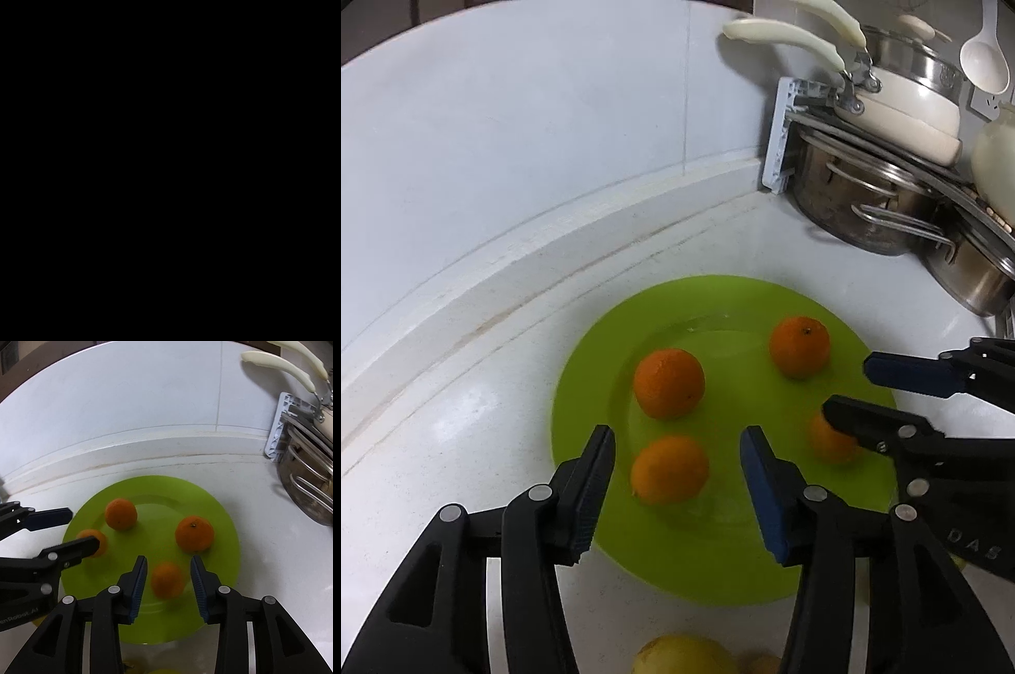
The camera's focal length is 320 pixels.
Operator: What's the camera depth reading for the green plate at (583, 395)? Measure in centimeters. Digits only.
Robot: 18
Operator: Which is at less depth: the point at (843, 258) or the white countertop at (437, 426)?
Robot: white countertop at (437, 426)
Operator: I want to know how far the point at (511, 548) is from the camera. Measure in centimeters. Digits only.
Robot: 5
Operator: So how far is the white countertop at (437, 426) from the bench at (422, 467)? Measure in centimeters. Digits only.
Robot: 3
